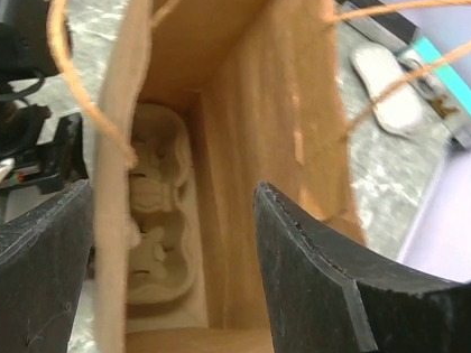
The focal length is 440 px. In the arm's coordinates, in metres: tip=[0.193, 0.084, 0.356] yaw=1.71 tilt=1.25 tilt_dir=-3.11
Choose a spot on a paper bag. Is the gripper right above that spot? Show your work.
Paper bag: at (221, 94)
Going straight down, the gripper lands at: (85, 263)
Offset right in the image ≈ 0.115 m
Offset up in the image ≈ 0.164 m
Image right, in the arm's axes = (cos(yaw), sin(yaw)) = (cos(1.71), sin(1.71)) = (-0.139, 0.990)
Image up, in the arm's axes = (-sin(yaw), cos(yaw)) = (-0.990, -0.139)
Move = offset right × image right + offset up × image up = 0.115 × (-0.139, 0.990) + 0.164 × (-0.990, -0.139) = (-0.178, 0.091) m
Goal = tip + move = (0.193, 0.084) + (-0.178, 0.091) = (0.015, 0.175) m
Distance to move = √((-0.178)² + 0.091²) = 0.200 m
Lined up (within 0.02 m)? 0.200 ≥ 0.02, so no
